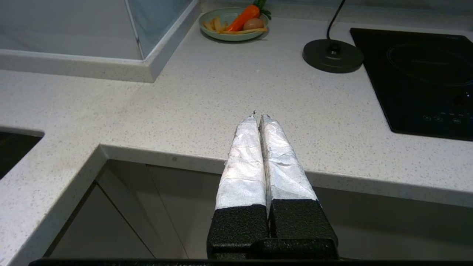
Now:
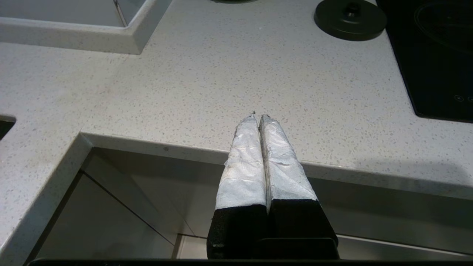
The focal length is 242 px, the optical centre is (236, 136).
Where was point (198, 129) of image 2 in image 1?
[203, 142]
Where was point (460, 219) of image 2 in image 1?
[446, 231]
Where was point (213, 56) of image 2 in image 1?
[217, 84]
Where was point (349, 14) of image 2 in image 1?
[332, 52]
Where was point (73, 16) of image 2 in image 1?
[100, 50]
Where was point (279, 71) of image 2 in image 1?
[273, 96]
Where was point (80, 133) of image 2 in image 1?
[99, 144]
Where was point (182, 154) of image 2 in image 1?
[189, 164]
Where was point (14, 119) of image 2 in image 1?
[42, 133]
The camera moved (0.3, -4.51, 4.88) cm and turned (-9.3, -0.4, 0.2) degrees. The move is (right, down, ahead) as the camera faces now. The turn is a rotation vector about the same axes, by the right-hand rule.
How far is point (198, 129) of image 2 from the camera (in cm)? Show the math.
In image 1: (203, 142)
Lens distortion: small
With the camera's turn undone = (203, 142) rotated by (9.3, 0.4, -0.2) degrees = (204, 103)
Disparity in y = 103 − 129 = -26 px
Pixels from centre = 103 − 136 = -33 px
Depth = (focal length × move down − pixels from centre × move ahead) / disparity = (242 × (-4.51) − (-33) × 4.88) / (-26) = (-1091.42 − (-161.04)) / (-26) = -930.38 / (-26) = 35.8 cm
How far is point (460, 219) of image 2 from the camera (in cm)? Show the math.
In image 1: (446, 231)
Lens distortion: small
With the camera's turn undone = (446, 231) rotated by (9.3, 0.4, -0.2) degrees = (439, 188)
Disparity in y = 188 − 219 = -31 px
Pixels from centre = 188 − 136 = 52 px
Depth = (focal length × move down − pixels from centre × move ahead) / disparity = (242 × (-4.51) − 52 × 4.88) / (-31) = (-1091.42 − 253.76) / (-31) = -1345.18 / (-31) = 43.4 cm
